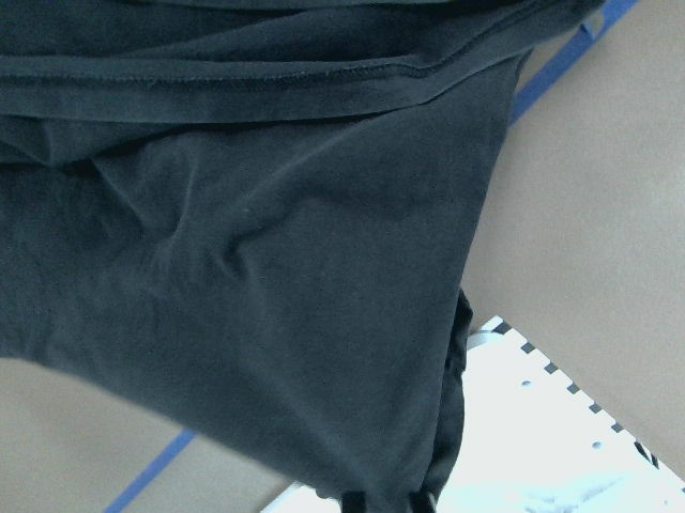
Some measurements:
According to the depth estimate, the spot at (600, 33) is 23 cm from the camera.
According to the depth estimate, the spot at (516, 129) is 24 cm from the camera.
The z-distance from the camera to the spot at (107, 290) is 27 cm.
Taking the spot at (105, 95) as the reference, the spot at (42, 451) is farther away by 14 cm.
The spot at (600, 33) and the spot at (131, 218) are 25 cm apart.
